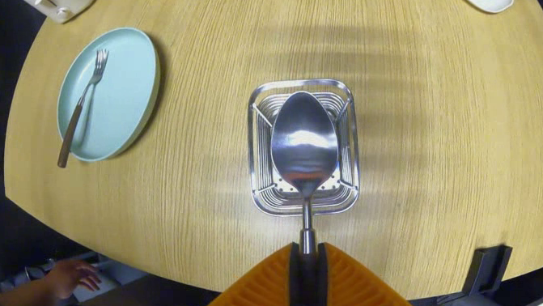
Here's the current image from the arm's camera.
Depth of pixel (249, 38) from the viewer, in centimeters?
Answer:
That's 29.4 cm.
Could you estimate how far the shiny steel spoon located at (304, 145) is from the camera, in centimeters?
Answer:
Approximately 15.0 cm.
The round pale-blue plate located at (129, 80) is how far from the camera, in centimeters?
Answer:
Depth: 30.9 cm.
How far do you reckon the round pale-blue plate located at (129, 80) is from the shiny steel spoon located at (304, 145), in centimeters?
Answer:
Somewhere around 28.5 cm.
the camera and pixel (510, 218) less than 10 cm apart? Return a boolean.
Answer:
False
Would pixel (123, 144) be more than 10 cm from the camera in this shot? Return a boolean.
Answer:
True
